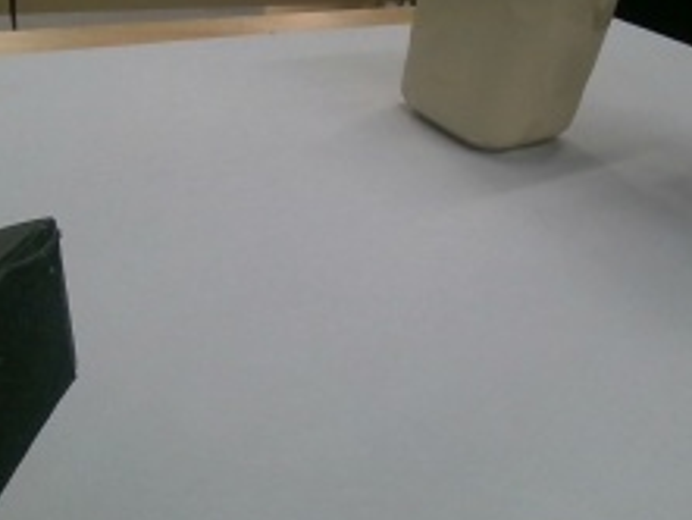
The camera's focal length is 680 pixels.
The cup at pixel (515, 26) has a depth from the camera of 0.315m.
From the lens, the spot at (314, 333) is about 0.223m away.
A string stretched from the cup at pixel (515, 26) to the spot at (189, 336) would measure 0.211m.
The spot at (455, 255) appears at a camera distance of 0.274m.
